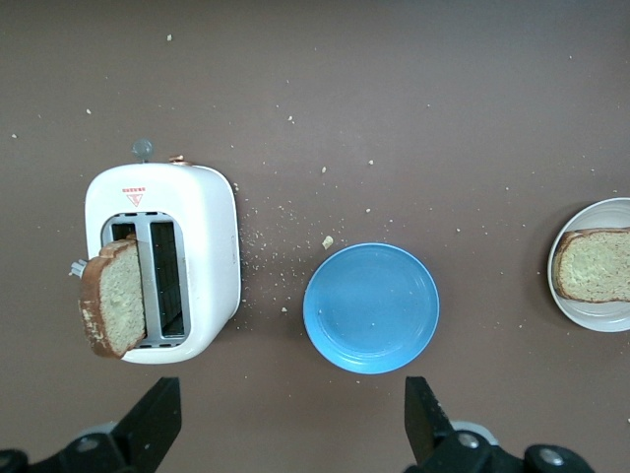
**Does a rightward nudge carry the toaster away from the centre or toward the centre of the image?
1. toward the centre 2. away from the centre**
1.

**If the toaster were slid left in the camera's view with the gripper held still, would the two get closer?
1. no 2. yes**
1.

